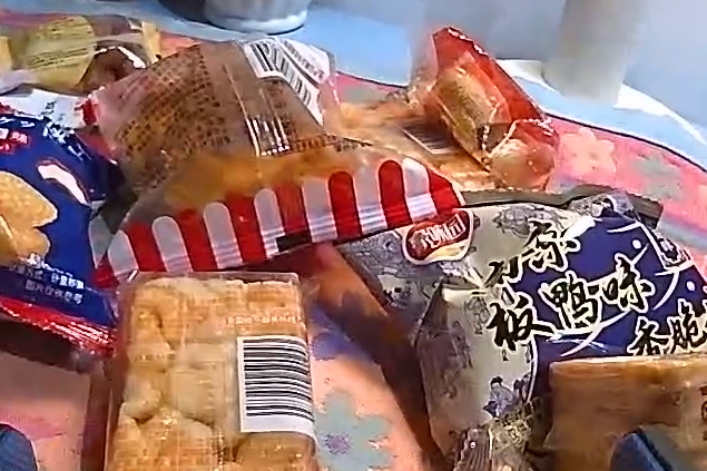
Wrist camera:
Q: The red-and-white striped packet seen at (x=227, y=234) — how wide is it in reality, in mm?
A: 21 mm.
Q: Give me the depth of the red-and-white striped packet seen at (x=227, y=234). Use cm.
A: 19.9 cm.
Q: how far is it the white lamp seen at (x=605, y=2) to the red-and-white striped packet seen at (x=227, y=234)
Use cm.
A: 28.0 cm.
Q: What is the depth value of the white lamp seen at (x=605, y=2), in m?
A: 0.355 m.
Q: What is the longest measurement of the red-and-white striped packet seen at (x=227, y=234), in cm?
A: 10.9 cm.
